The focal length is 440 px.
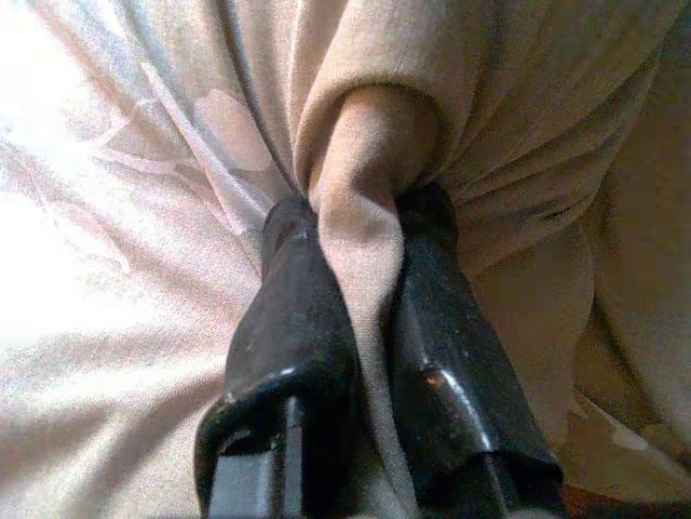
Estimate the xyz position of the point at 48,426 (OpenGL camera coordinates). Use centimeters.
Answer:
(-5.8, -3.4, -8.5)

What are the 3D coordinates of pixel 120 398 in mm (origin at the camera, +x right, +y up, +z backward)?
(-44, -28, -85)

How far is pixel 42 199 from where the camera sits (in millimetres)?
106

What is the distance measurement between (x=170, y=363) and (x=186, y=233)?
0.096ft

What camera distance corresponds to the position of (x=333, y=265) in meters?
0.062

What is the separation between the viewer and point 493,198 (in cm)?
9.6

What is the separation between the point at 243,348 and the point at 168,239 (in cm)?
5.1

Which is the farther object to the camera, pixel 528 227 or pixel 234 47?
pixel 528 227

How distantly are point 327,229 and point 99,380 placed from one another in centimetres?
6.1

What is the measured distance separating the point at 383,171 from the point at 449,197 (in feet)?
0.076

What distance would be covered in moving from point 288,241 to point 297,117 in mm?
21

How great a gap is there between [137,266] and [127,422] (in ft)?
0.109

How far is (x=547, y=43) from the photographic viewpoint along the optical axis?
7.0 cm

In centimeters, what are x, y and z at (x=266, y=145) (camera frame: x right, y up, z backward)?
(-1.6, 2.2, -8.8)

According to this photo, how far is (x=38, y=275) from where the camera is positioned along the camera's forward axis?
0.099m

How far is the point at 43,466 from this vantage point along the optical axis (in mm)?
84

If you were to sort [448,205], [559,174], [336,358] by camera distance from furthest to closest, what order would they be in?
[559,174], [448,205], [336,358]

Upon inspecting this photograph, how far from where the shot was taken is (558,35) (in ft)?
0.226

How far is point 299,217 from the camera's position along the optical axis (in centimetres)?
7.2

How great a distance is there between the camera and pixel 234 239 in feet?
0.322

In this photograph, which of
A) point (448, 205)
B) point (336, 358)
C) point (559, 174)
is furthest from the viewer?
point (559, 174)

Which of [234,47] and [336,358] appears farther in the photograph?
[234,47]
